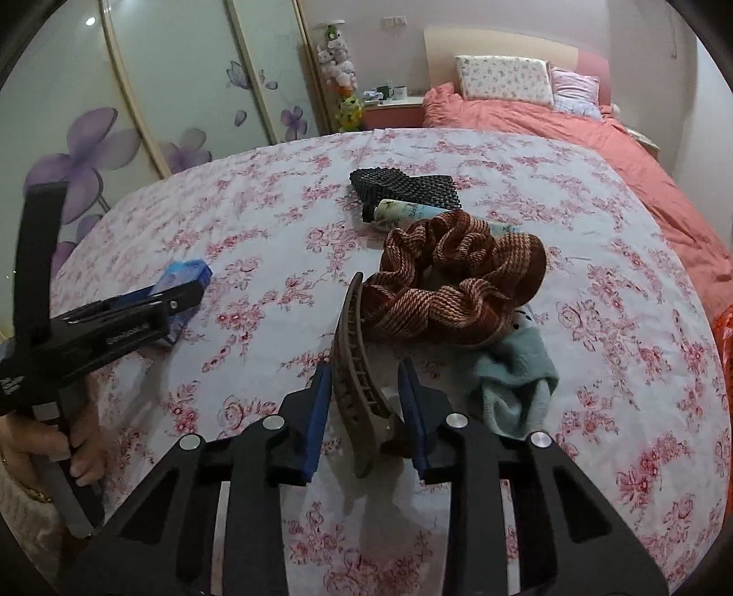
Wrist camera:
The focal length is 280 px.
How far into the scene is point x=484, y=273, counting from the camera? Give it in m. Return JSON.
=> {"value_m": 0.123}
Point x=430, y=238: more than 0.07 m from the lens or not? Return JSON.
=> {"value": true}
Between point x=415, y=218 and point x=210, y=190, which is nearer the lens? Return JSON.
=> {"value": "point x=415, y=218"}
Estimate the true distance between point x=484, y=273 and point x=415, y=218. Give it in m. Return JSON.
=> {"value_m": 0.076}
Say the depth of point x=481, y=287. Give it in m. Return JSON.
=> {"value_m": 0.111}
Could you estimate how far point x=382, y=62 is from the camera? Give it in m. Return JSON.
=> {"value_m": 1.555}
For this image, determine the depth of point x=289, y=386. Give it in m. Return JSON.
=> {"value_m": 0.141}
